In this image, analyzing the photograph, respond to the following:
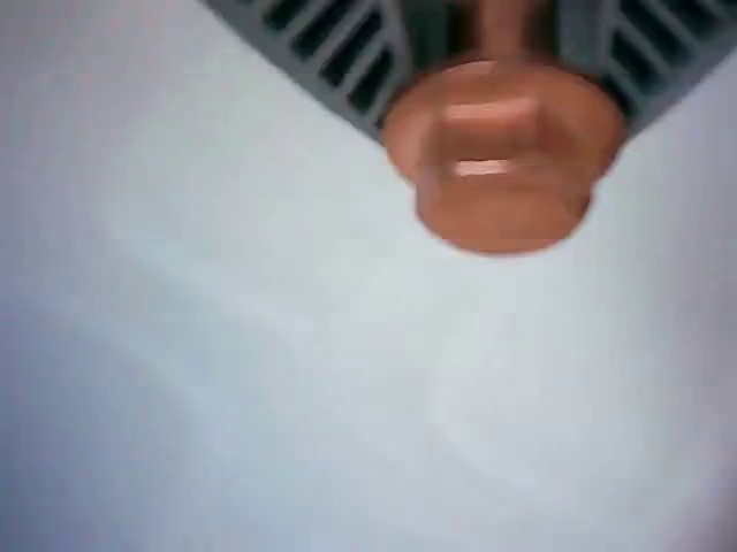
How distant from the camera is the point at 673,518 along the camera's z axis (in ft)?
0.720

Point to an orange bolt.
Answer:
(502, 161)

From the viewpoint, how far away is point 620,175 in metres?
0.206

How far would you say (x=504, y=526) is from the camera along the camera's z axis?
23.9 cm

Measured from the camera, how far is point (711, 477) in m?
0.213
